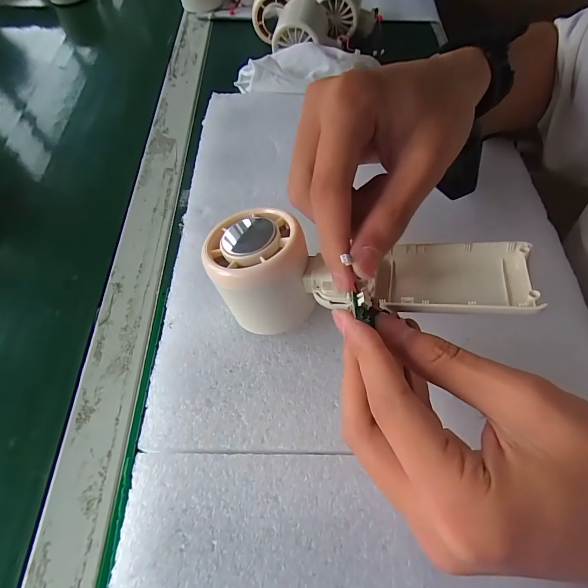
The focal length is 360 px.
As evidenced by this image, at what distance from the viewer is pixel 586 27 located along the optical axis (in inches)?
10.26

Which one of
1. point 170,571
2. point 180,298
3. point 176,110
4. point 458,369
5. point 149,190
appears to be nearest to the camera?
point 458,369

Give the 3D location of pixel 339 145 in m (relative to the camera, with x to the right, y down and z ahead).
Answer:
(0.020, -0.064, 0.157)

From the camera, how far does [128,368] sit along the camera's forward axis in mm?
247

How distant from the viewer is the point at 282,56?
37.1cm

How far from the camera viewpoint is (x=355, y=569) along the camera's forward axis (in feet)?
0.551

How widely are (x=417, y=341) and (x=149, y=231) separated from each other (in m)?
0.244

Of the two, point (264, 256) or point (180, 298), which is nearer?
point (264, 256)

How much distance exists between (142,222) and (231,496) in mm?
230

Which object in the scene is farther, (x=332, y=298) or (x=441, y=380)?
(x=332, y=298)

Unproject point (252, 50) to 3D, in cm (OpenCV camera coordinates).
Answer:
(-5.7, -33.0, 49.2)

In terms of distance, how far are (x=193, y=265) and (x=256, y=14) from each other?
1.142 ft

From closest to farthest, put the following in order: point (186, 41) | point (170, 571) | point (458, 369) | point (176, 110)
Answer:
point (458, 369) → point (170, 571) → point (176, 110) → point (186, 41)

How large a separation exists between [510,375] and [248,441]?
129 millimetres

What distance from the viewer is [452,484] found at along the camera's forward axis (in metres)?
0.114

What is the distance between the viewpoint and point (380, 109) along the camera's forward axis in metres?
0.161

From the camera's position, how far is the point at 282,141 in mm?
321

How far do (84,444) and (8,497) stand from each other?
49 mm

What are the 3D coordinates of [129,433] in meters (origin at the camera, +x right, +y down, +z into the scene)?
(-0.103, 0.088, 0.228)

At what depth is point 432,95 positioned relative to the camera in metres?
0.176

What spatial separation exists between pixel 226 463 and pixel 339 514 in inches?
2.43

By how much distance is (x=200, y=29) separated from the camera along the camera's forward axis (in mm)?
468
